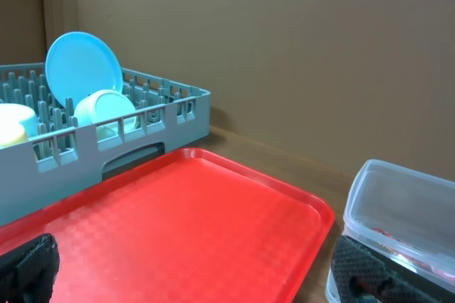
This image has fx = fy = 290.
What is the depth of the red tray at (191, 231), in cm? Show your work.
Real size ≈ 40.9 cm
Edges: (6, 225), (330, 225)
Size in pixels = 330 - 6 = 324 px
Depth = focal length × real size / size in pixels = 290 × 40.9 / 324 = 36.6 cm
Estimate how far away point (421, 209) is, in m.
0.361
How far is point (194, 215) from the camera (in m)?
0.403
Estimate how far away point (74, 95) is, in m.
0.597
